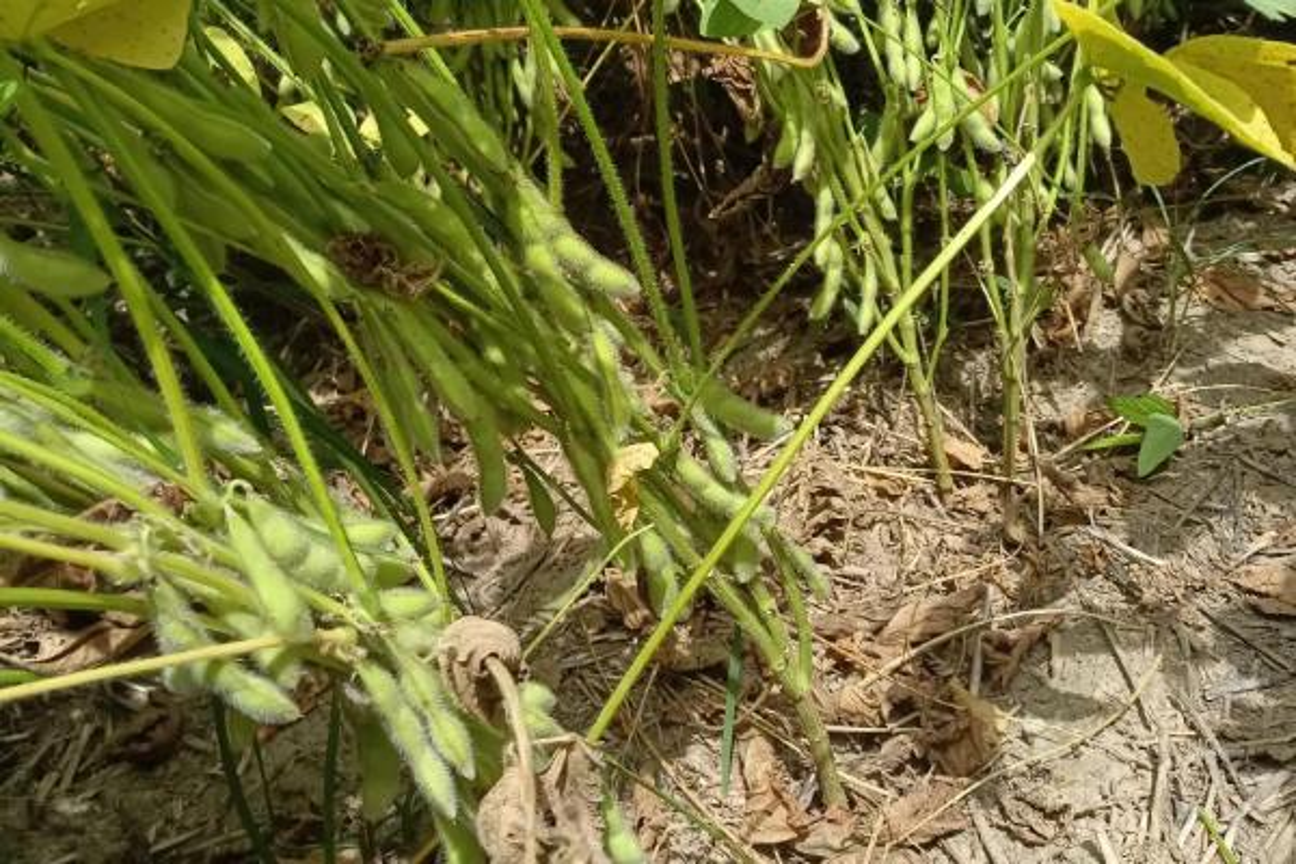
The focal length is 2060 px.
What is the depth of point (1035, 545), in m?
0.975
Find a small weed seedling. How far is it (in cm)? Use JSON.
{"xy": [1145, 430], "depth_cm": 100.0}
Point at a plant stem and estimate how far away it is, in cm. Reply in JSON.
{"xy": [802, 441], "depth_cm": 71.0}
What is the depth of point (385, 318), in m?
0.707
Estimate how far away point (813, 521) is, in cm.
100.9
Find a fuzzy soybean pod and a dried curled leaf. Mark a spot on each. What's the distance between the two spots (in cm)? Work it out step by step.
Fuzzy soybean pod: at (409, 737), depth ~ 60.0 cm
Dried curled leaf: at (474, 657), depth ~ 62.3 cm
Offset across the image ~ 2.7 cm
Depth offset = 62.3 - 60.0 = 2.3 cm
Distance = sqrt(offset across the image**2 + depth offset**2) = sqrt(2.7**2 + 2.3**2) = 3.5 cm
